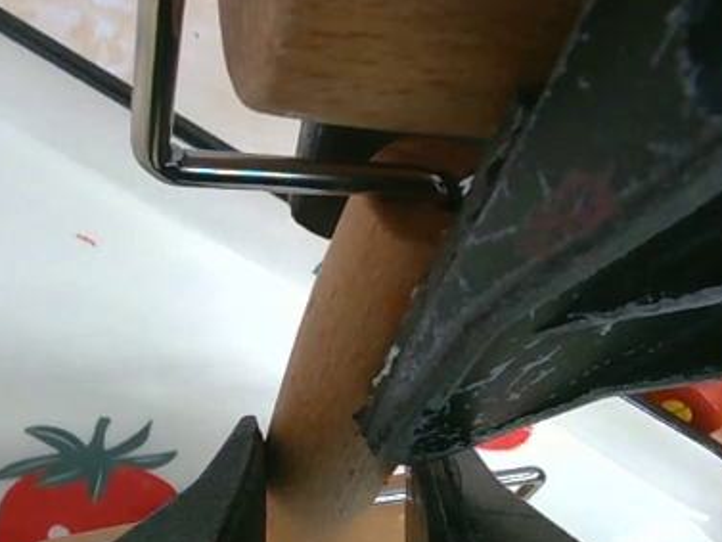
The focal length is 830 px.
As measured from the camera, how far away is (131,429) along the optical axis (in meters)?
0.213

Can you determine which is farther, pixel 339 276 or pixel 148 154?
pixel 339 276

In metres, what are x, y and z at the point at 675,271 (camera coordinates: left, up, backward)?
(-0.029, 0.000, -0.076)

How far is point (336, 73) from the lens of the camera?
6.4 cm

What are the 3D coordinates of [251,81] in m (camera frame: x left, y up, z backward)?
(0.009, 0.015, -0.065)

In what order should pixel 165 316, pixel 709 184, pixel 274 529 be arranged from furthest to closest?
pixel 165 316 → pixel 274 529 → pixel 709 184

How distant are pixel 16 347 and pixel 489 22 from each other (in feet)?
0.602

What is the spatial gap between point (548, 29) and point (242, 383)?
7.05 inches

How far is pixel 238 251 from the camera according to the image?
0.247 meters

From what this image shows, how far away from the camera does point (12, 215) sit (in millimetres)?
227

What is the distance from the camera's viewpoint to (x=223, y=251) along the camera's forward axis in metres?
0.244

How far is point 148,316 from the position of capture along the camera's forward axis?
228mm

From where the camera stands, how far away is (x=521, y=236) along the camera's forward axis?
2.56 inches

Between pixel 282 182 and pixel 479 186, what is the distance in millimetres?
27

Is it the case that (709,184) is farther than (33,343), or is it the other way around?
(33,343)

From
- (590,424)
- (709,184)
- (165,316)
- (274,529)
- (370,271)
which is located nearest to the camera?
(709,184)

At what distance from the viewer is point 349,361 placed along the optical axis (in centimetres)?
10.7

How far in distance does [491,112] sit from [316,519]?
0.088 m

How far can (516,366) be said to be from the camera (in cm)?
9.0

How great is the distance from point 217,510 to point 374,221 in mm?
38

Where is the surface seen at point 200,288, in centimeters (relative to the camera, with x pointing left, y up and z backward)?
(4.6, -0.5, -23.7)

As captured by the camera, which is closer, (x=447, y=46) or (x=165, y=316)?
(x=447, y=46)

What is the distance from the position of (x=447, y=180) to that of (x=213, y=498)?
4.7cm
